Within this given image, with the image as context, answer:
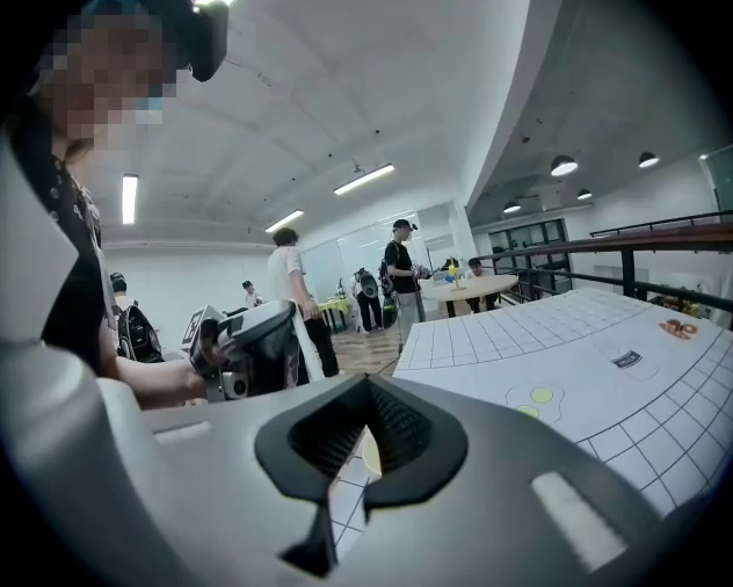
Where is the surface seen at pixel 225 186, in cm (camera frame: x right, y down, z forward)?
(-306.8, -231.2, 282.6)

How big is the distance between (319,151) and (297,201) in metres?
1.831

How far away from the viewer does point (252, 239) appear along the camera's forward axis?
4.589 meters

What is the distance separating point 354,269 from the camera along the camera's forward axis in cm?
446.4

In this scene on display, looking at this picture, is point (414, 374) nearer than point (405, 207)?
Yes

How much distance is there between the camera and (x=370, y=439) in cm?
28.4

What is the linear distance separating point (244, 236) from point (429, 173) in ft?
17.033

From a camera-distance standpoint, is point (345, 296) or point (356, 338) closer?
point (356, 338)

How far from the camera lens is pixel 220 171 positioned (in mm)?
2376

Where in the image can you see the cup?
(369, 457)

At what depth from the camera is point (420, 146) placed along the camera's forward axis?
2.927 m

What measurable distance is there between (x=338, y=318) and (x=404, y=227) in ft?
10.238

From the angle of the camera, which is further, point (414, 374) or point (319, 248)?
point (319, 248)

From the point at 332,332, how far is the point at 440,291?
302.1 cm

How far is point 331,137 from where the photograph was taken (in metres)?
2.490

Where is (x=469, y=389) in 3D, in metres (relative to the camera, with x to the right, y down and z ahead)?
(0.233, 0.219, 0.338)

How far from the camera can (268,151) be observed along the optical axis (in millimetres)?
2408

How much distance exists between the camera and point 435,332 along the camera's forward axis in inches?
28.50
